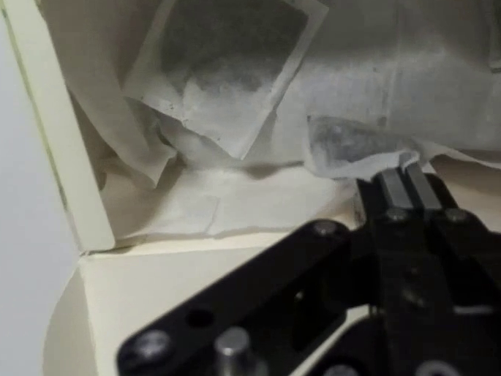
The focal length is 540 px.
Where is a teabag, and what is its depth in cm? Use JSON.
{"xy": [235, 23], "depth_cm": 21.9}
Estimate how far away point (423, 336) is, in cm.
8.5
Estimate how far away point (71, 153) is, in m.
0.193
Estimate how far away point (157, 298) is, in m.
0.212
